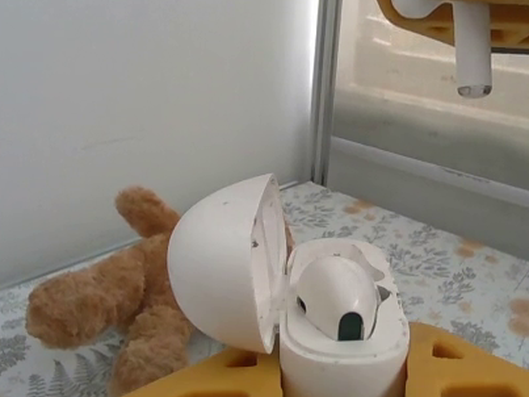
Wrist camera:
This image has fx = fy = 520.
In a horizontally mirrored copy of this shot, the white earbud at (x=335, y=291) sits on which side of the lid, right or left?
Left.
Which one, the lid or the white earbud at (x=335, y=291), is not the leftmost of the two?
The white earbud.
